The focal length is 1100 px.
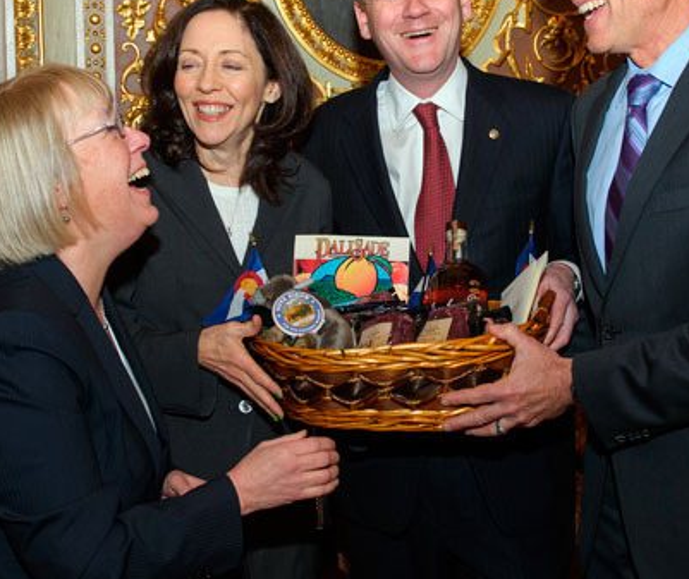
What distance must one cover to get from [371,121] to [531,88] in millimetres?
404

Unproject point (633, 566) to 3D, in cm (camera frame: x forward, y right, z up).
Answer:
(216, 56, -54)

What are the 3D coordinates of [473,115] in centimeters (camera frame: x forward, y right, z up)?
(260, 31, 41)

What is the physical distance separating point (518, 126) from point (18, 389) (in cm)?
140

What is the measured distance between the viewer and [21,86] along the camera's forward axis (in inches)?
75.2

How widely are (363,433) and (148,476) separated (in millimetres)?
629

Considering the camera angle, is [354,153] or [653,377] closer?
[653,377]

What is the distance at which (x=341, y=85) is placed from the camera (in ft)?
13.0

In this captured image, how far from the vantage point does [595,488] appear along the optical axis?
2272mm

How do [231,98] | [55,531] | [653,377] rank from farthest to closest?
[231,98], [653,377], [55,531]

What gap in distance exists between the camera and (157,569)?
70.1 inches

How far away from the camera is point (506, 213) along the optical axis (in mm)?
2561

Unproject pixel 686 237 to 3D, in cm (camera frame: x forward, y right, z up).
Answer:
(199, 62, 9)

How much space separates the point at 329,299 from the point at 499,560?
0.79 meters

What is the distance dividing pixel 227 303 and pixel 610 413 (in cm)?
82

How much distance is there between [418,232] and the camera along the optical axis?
8.48 feet

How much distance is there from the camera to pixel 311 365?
1.92m

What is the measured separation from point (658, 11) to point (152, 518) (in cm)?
134

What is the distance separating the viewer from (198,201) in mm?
2466

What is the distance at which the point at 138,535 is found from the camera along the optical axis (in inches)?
69.8

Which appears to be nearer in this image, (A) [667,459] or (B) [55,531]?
(B) [55,531]

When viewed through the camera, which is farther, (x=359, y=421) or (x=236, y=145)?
(x=236, y=145)

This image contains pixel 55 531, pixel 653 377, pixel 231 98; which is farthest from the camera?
pixel 231 98
